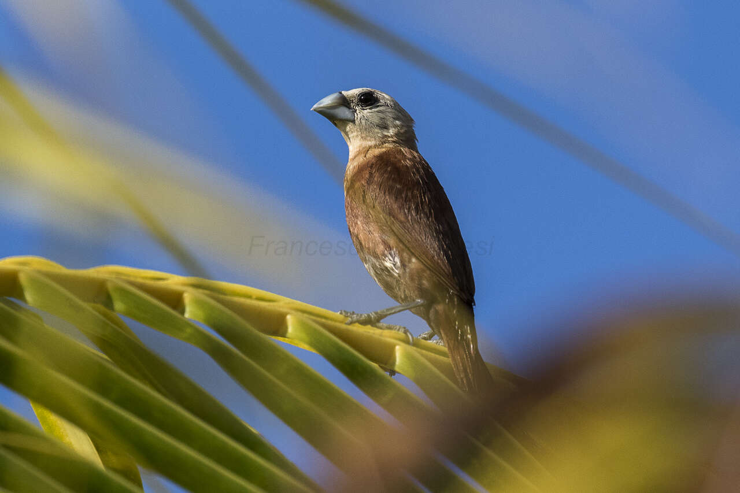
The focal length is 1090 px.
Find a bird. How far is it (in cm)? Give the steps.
Position in the image: (406, 227)
Edges: (351, 89), (480, 394)
Size in the image = √((480 − 351)² + (394 − 89)²) = 331 px
Actual size ≈ 10.4 cm
Distance from the camera = focal length × actual size / size in the image = 1090 × 10.4 / 331 = 34.2 cm
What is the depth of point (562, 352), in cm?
18.7
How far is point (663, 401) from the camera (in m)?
0.191
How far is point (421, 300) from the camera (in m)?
0.330
